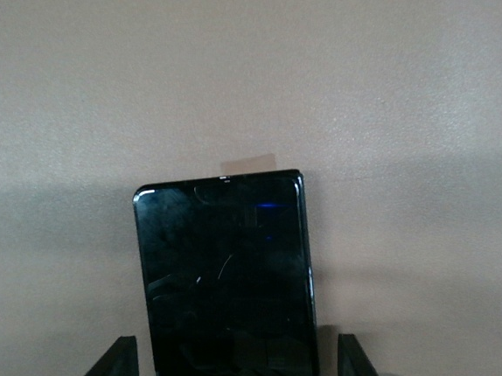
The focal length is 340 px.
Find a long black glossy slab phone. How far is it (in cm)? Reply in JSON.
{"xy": [224, 240], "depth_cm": 13.7}
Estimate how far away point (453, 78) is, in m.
0.141
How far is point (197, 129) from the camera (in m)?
0.146
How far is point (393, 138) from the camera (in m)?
0.144
